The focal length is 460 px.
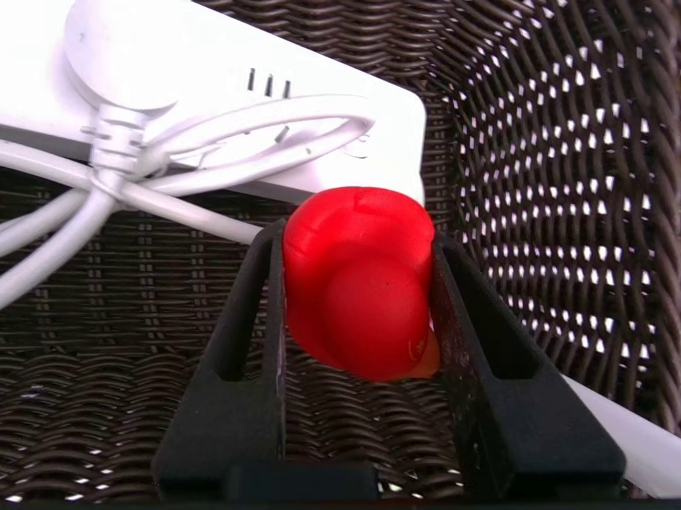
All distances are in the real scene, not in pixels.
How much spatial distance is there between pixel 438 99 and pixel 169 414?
0.180 m

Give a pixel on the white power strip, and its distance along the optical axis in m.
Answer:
(6, 86), 0.108 m

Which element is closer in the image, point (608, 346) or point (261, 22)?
point (608, 346)

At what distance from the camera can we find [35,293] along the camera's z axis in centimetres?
18.3

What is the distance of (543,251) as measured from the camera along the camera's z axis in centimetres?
17.7

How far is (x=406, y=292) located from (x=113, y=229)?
14.7 cm

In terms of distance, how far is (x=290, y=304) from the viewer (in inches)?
4.31

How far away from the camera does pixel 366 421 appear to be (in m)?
0.164

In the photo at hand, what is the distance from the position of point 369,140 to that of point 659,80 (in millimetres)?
90

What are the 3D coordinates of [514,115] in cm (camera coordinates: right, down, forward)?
(7.0, -5.6, 18.9)

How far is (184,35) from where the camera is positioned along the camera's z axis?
0.403ft

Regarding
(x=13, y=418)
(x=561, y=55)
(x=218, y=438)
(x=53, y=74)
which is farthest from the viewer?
(x=561, y=55)

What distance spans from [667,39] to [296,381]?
0.551ft

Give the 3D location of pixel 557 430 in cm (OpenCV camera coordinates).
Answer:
(3.1, 2.5, 6.6)

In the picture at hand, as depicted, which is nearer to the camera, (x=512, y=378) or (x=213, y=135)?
(x=512, y=378)

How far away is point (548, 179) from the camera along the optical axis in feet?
0.571

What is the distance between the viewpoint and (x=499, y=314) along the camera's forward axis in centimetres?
8.9

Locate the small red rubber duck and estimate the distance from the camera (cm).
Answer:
[361, 282], 9.8 cm

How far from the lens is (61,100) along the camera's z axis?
0.114m
